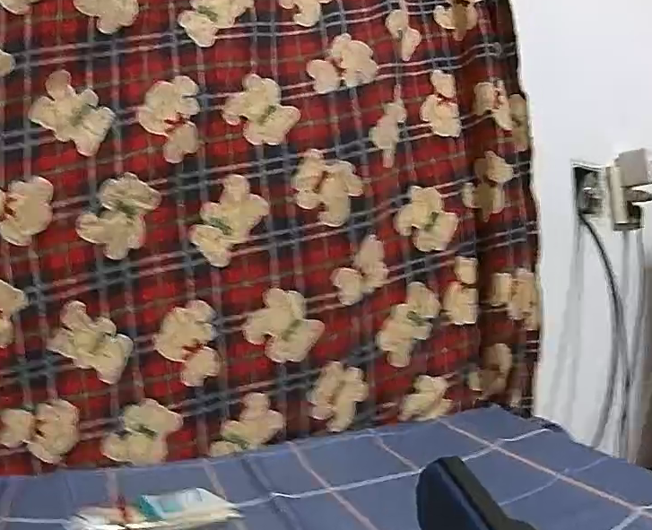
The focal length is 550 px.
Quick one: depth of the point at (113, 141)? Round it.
46cm
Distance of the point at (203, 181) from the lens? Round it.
51cm
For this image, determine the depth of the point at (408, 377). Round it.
60cm
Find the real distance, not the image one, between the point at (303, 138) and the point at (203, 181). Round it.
11cm
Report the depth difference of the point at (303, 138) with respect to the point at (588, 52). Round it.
-22cm
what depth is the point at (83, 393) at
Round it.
46cm
